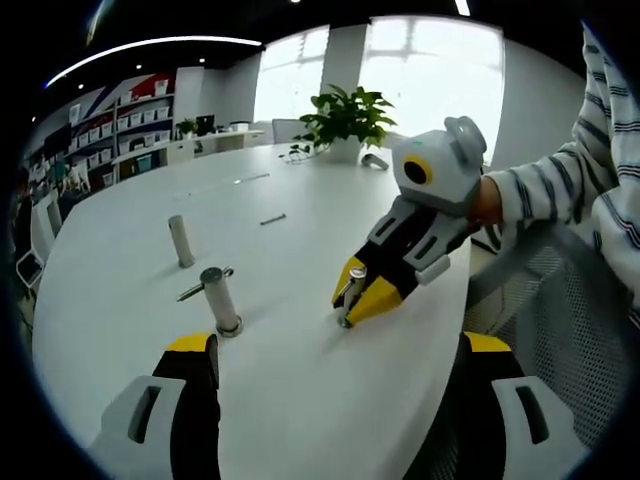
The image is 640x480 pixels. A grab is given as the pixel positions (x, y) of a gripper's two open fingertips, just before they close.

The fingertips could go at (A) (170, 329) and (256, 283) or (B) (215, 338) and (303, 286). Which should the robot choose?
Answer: A

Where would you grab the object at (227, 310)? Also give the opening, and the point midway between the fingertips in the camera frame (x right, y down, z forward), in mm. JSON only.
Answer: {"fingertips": [[186, 327], [239, 285]], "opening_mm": 63, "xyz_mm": [-98, 50, 145]}

